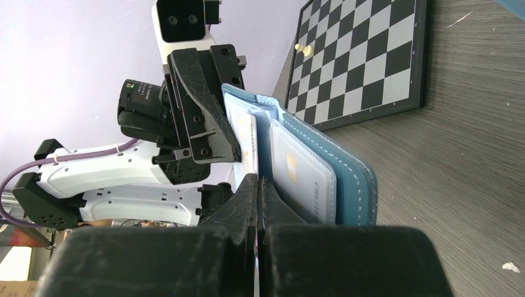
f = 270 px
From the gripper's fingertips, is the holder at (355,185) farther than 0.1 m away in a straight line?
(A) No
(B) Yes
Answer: (A) No
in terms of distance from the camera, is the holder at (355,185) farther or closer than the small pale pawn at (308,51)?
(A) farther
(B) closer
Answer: (B) closer
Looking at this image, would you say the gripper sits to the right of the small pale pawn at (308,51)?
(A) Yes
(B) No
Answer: (B) No
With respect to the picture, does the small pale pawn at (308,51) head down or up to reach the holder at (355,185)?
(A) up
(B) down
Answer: (B) down
